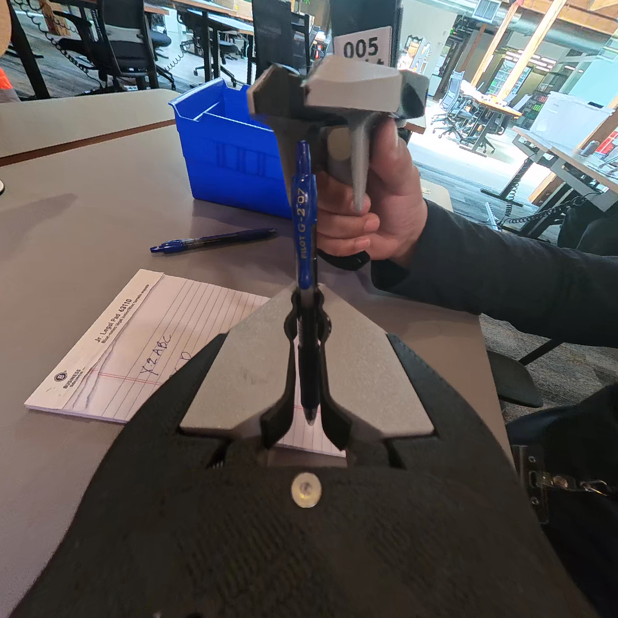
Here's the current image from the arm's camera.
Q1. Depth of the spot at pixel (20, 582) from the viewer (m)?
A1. 0.11 m.

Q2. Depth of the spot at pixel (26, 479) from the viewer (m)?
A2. 0.13 m.

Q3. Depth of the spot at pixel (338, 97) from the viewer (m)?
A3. 0.09 m.

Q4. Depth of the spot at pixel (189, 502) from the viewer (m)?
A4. 0.05 m.

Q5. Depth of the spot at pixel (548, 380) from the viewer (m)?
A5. 1.36 m.

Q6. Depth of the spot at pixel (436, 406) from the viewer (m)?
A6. 0.07 m.

